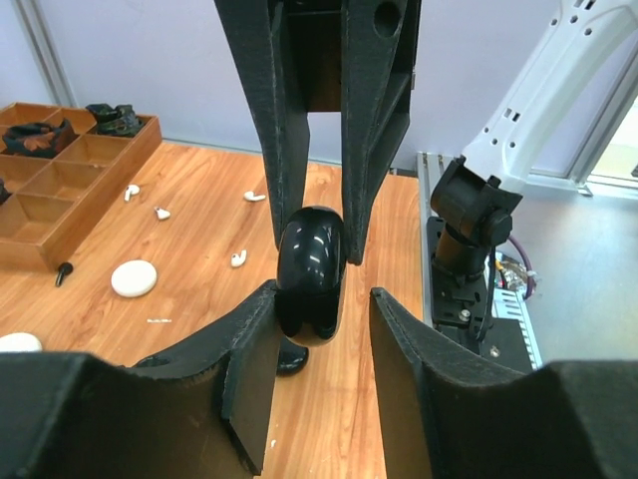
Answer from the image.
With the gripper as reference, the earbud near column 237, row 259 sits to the left.
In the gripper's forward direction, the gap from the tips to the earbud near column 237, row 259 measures 0.221 m.
